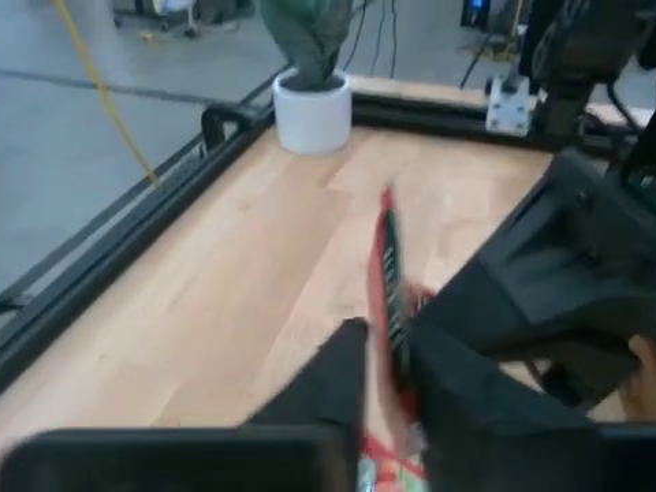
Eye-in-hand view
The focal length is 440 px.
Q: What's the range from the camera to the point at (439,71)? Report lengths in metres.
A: About 3.069 metres.
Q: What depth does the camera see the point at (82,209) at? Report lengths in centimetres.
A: About 197.2 centimetres.
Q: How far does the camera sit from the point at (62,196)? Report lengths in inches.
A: About 81.1 inches.
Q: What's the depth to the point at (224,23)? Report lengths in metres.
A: About 4.196 metres.
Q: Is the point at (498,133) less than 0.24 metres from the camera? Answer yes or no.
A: No.
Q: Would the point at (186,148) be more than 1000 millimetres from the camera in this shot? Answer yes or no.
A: Yes.
